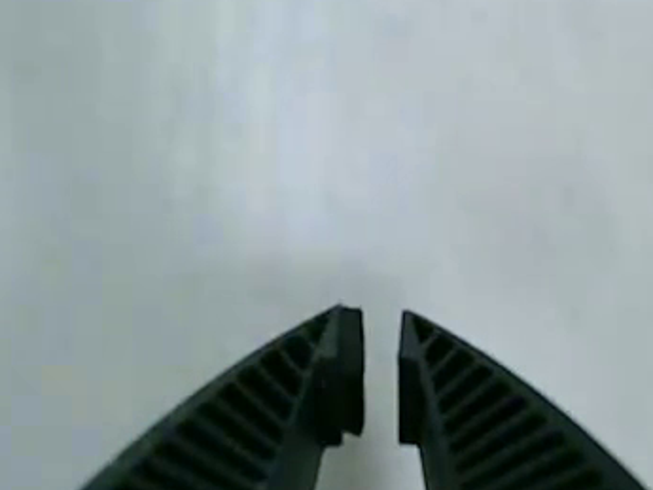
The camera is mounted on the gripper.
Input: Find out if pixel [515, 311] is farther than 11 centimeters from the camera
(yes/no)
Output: yes
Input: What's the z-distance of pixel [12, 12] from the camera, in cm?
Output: Pixel [12, 12] sits about 17.7 centimeters away.
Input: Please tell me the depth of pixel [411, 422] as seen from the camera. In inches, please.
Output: The camera is 4.7 inches from pixel [411, 422].
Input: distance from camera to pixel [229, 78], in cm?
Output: 16.1 centimeters.
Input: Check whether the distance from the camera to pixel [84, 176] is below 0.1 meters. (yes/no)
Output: no
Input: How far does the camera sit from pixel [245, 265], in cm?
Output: Depth: 15.7 centimeters.
